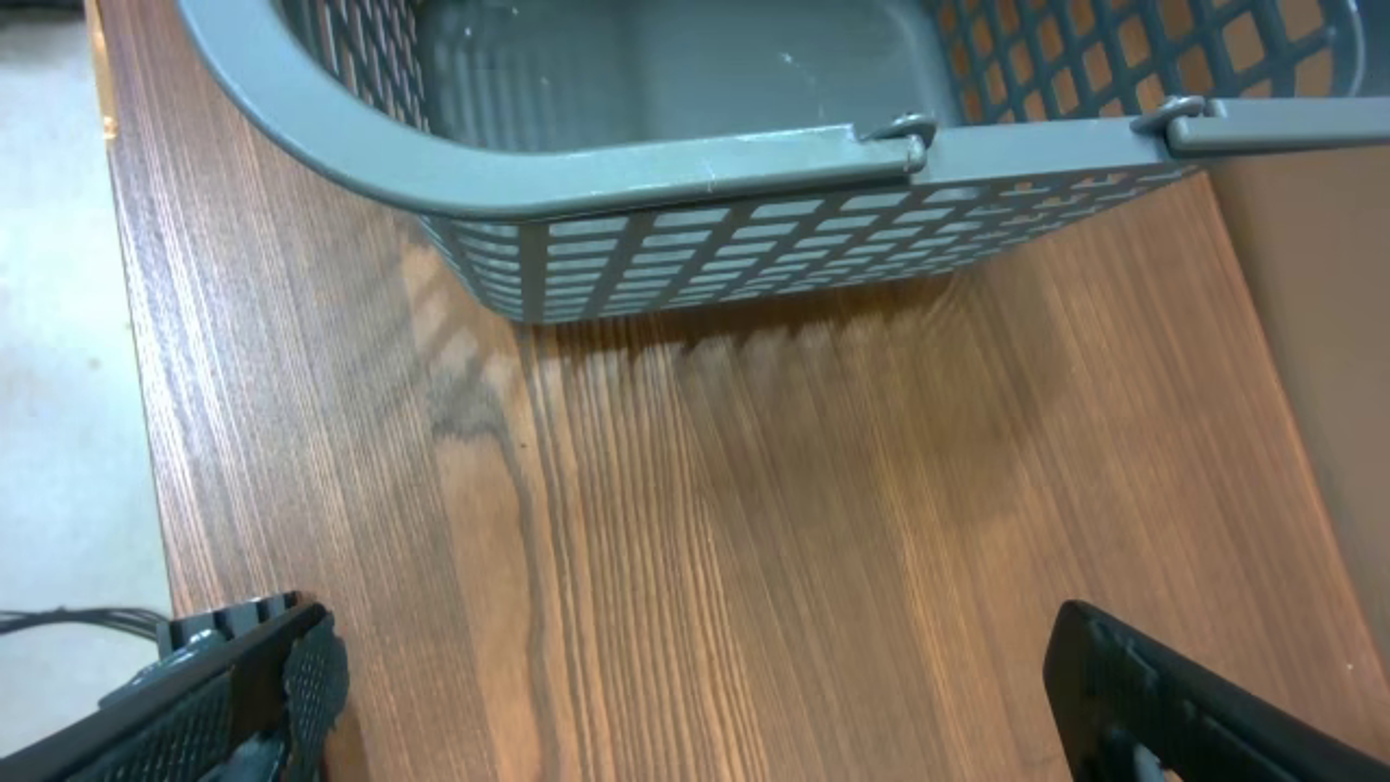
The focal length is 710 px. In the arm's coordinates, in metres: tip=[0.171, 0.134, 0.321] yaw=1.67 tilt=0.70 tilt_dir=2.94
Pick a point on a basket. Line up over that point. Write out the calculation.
Basket: at (648, 155)
Where the gripper would land: (557, 563)
Offset right in the picture: about 0.002 m
Offset up in the picture: about 0.105 m
Picture right, in the arm's axes = (cos(yaw), sin(yaw)) = (cos(1.67), sin(1.67)) = (-0.099, 0.995)
Picture up, in the arm's axes = (-sin(yaw), cos(yaw)) = (-0.995, -0.099)
Move = offset right * picture right + offset up * picture up = 0.002 * (-0.099, 0.995) + 0.105 * (-0.995, -0.099) = (-0.105, -0.008) m
New position = tip + move = (0.171, 0.134) + (-0.105, -0.008) = (0.066, 0.126) m
Length of the move = sqrt((-0.105)^2 + (-0.008)^2) = 0.105 m
Lined up to begin with (within 0.02 m)? 0.105 >= 0.02, so no
